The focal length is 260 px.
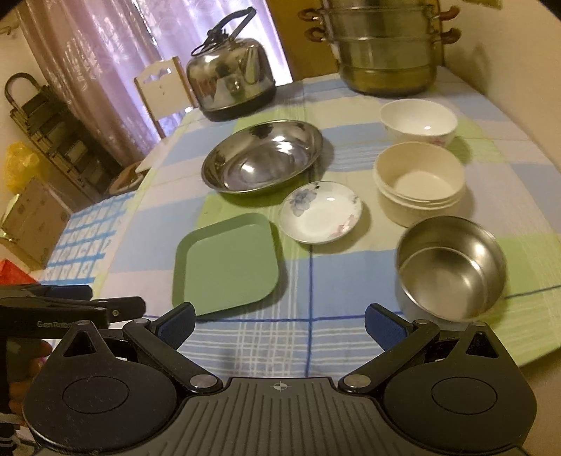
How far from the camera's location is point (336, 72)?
658 mm

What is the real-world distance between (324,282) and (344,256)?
0.130 feet

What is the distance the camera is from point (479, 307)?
0.191 metres

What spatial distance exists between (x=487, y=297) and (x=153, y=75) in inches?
75.49

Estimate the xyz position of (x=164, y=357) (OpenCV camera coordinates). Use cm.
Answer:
(-3.3, 3.3, 6.5)

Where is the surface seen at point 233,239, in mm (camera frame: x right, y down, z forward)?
(-62, -4, 352)

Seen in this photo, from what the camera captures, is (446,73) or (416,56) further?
(446,73)

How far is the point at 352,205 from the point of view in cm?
31.1

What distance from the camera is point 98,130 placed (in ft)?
5.585

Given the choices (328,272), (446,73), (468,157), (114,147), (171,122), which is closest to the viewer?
(328,272)

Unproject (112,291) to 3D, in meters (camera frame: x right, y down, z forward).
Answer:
(-0.272, 0.080, 0.359)

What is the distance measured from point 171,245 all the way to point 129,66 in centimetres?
173.1

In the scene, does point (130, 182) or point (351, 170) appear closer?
point (351, 170)

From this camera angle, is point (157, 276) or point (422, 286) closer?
point (422, 286)

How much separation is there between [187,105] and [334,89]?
126.9 centimetres

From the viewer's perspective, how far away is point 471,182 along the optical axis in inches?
11.40

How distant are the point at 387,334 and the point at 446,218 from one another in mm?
180

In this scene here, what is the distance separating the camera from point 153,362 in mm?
63

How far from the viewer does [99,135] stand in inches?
68.97

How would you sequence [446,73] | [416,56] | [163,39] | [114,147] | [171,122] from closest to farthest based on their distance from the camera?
[416,56]
[446,73]
[163,39]
[171,122]
[114,147]

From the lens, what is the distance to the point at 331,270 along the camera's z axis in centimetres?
28.1

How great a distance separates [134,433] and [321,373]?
211 mm

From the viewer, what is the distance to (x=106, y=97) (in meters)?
1.442
